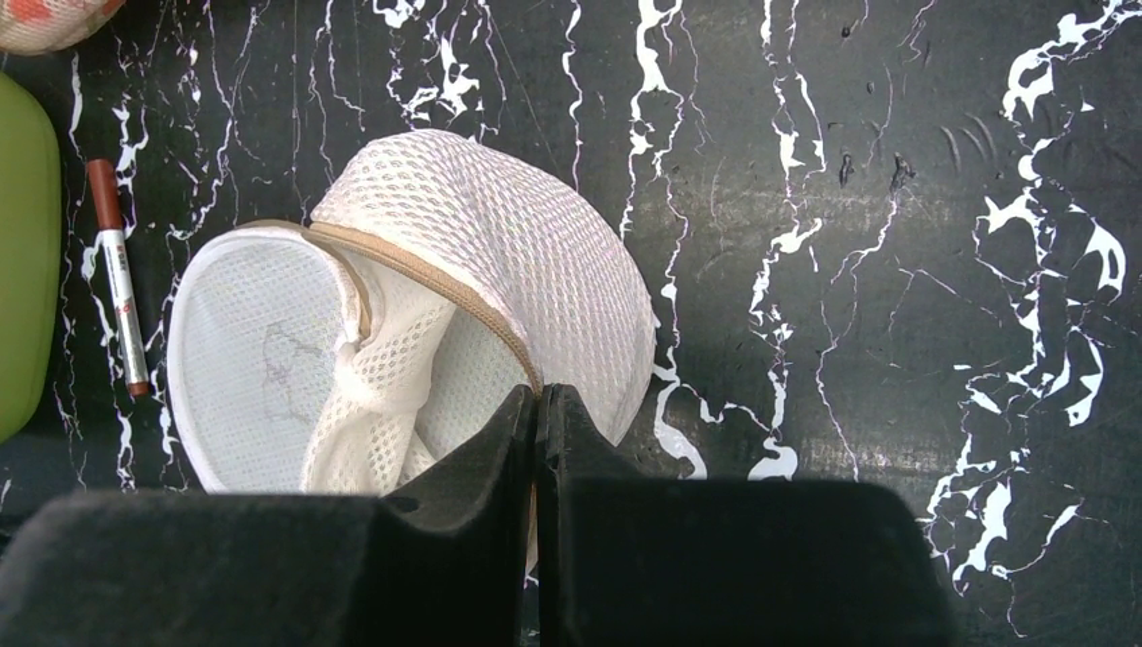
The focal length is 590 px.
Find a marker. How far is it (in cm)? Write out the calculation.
Pixel: (101, 174)
Edge pixels: (99, 160), (142, 396)
Size in pixels = sqrt((142 - 99)^2 + (396 - 160)^2) = 240 px
True size ≈ 14.2 cm
Distance = focal length * true size / size in pixels = 590 * 14.2 / 240 = 34.9 cm
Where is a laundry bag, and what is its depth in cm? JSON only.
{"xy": [366, 322], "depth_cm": 24.6}
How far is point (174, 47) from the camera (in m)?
0.334
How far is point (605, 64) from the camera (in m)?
0.270
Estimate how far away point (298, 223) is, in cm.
31.9
